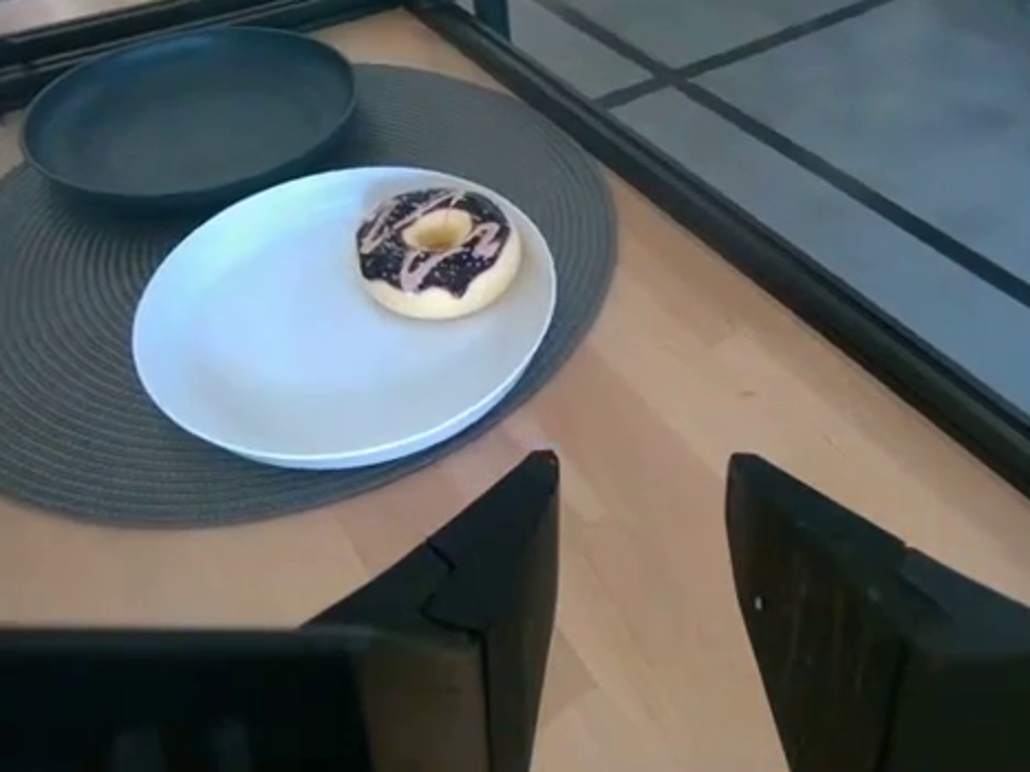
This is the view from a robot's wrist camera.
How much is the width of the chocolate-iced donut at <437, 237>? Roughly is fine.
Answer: Somewhere near 8 cm.
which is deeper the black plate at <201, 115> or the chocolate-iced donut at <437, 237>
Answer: That would be the black plate.
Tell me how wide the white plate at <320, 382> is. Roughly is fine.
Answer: Roughly 19 cm.
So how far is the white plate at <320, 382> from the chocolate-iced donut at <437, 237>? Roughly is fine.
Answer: They're about 9 cm apart.
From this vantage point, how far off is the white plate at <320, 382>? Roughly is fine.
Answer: Its depth is about 33 cm.
